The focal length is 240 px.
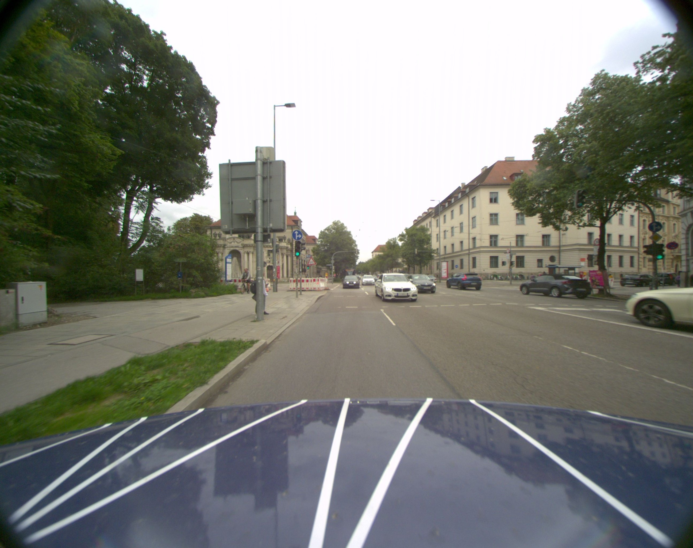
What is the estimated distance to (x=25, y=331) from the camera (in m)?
6.53

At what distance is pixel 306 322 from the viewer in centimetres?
839

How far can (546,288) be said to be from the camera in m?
16.0

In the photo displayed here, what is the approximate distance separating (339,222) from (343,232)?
3685mm

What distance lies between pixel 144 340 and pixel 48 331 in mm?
3417

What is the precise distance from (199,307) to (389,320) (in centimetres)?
864

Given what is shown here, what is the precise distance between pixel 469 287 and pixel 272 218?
18.7 m

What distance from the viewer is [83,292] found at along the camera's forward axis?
45.8 feet

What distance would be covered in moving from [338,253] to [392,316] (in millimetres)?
41233

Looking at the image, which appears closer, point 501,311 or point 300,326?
point 300,326

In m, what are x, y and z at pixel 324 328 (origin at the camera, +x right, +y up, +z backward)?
(-0.71, -1.57, -7.35)

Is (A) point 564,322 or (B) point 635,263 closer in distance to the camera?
(A) point 564,322

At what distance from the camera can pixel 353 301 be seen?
13589 millimetres

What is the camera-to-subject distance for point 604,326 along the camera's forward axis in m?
6.54

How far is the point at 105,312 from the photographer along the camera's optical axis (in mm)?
9872

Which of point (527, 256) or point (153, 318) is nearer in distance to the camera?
point (153, 318)

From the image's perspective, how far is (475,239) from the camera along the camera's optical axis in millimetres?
50198

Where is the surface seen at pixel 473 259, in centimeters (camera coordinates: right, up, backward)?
(2601, 358, -5027)

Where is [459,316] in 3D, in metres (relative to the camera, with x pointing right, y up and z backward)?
(3.88, -1.40, -8.46)

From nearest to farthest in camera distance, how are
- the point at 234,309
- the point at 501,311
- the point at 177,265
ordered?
1. the point at 501,311
2. the point at 234,309
3. the point at 177,265

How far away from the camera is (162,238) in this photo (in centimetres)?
1580

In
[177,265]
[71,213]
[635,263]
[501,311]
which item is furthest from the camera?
[635,263]

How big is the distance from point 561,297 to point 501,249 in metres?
34.0
